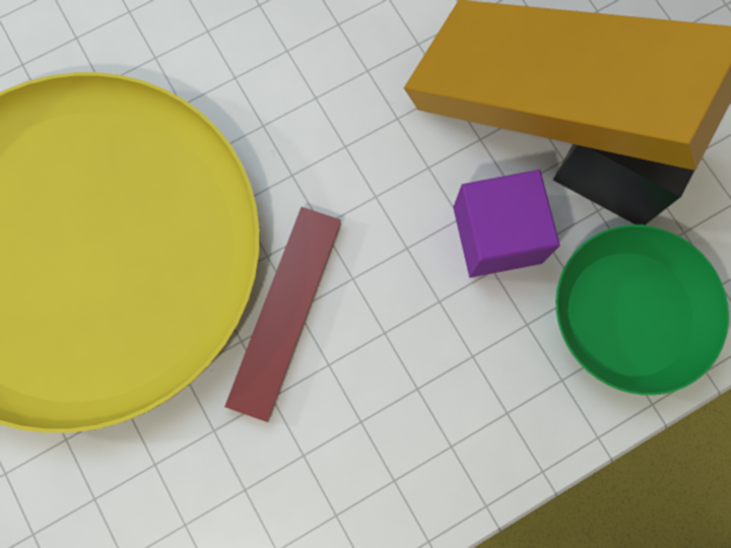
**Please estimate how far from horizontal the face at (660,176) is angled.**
around 0°

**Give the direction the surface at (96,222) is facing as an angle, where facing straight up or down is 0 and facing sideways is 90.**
around 0°

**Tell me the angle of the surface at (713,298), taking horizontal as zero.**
around 62°

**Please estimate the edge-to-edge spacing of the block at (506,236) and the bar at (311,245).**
around 6 cm

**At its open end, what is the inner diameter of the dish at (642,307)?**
around 9 cm

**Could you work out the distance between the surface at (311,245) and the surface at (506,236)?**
around 10 cm

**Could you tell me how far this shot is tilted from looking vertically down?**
around 13°

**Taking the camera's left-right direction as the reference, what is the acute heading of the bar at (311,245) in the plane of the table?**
around 71°

